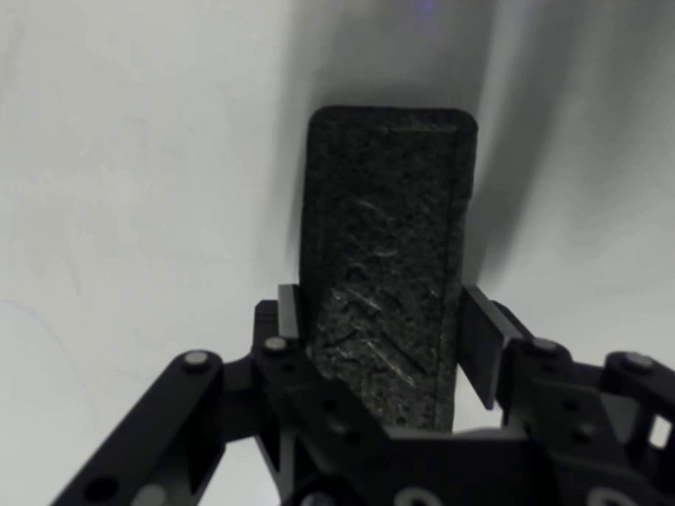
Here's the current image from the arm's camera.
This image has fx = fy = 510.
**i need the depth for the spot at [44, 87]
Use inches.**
6.8 in

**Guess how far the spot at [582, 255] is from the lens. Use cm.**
18.3 cm

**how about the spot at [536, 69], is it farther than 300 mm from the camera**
no

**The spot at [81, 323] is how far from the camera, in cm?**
18.8 cm

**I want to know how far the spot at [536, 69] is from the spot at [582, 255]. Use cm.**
6.4 cm

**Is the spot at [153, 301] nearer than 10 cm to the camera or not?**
no

